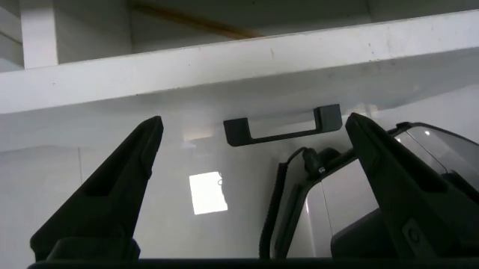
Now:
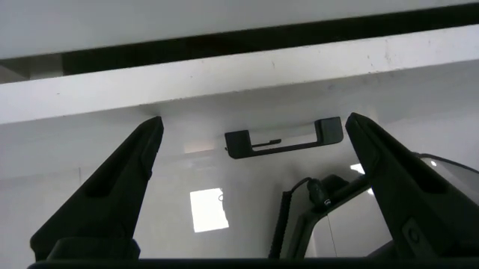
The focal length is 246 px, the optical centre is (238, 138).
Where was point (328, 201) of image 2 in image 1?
[323, 169]
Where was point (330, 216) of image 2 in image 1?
[323, 181]
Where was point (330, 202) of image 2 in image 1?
[324, 170]
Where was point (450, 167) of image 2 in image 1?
[443, 135]
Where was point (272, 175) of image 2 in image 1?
[269, 149]
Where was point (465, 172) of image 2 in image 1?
[457, 140]
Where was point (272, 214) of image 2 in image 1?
[268, 186]
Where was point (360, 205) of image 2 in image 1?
[353, 172]
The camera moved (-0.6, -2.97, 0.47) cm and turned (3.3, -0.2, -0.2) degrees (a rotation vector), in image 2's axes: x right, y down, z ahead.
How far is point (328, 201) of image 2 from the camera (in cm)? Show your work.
In image 1: (323, 169)
Lens distortion: small
With the camera's turn undone = (323, 169) rotated by (-3.3, 0.2, 0.2) degrees = (325, 184)
Disparity in y = 184 - 201 = -17 px
Pixels from centre = 184 - 138 = 46 px
Depth = (focal length * move down - pixels from centre * move ahead) / disparity = (246 * (-2.97) - 46 * 0.47) / (-17) = (-730.62 - 21.62) / (-17) = -752.24 / (-17) = 44.2 cm
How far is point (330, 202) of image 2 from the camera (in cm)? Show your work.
In image 1: (324, 170)
Lens distortion: small
With the camera's turn undone = (324, 170) rotated by (-3.3, 0.2, 0.2) degrees = (326, 185)
Disparity in y = 185 - 202 = -17 px
Pixels from centre = 185 - 138 = 47 px
Depth = (focal length * move down - pixels from centre * move ahead) / disparity = (246 * (-2.97) - 47 * 0.47) / (-17) = (-730.62 - 22.09) / (-17) = -752.71 / (-17) = 44.3 cm
